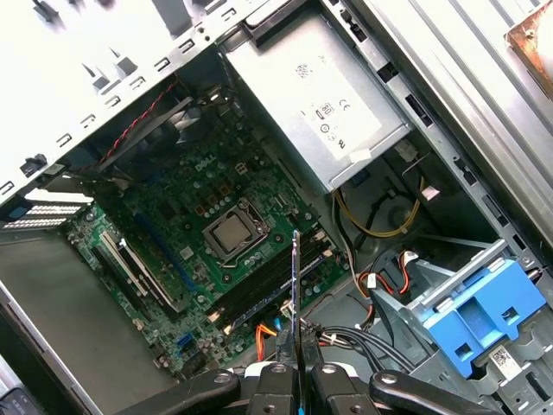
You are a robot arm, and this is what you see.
[request] Need depth of the motherboard at pixel (187,203) from the camera. (in cm) Return JSON.
[reply] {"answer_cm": 39.7}
[request] How far does the camera sit from pixel (450,238)? (in cm) Return JSON.
[reply] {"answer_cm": 33.3}
[request] Estimate the distance from the camera to pixel (355,340). (in cm) Return JSON.
[reply] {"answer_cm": 33.4}
[request] does pixel (402,382) sit closer to the lens than pixel (184,76) does
Return JSON.
[reply] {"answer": true}
[request] Of pixel (352,33) and pixel (215,162), which has the smaller depth? Return JSON.
[reply] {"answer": "pixel (352,33)"}
[request] how far between pixel (388,290) and the motherboard at pixel (187,203)
(in cm) Return JSON.
[reply] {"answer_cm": 23.8}
